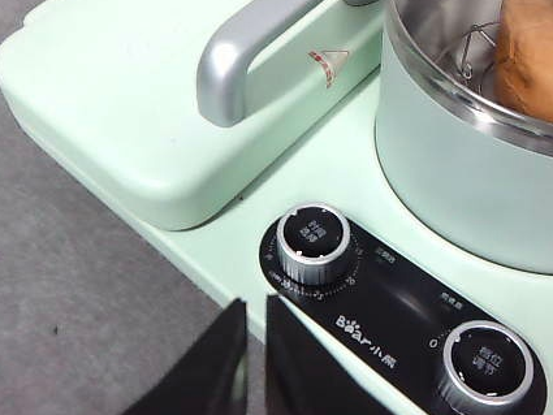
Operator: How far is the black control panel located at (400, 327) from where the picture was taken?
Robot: 25.6 centimetres.
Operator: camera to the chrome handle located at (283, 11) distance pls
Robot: About 26.8 centimetres.
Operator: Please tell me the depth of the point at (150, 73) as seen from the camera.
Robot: It's about 30.4 centimetres away.
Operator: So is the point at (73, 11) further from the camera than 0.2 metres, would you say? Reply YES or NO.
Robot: YES.
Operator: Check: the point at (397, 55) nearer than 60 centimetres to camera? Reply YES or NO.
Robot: YES.
